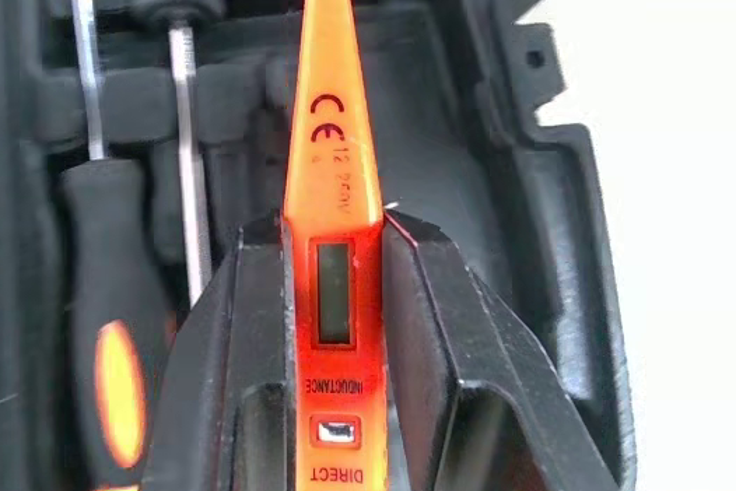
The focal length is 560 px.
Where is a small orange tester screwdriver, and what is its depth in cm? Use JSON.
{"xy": [322, 129], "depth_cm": 9.2}
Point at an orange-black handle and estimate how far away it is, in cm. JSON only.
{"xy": [114, 353], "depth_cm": 12.3}
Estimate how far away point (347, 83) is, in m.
0.092
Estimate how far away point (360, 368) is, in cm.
8.9
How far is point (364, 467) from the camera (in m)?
0.090
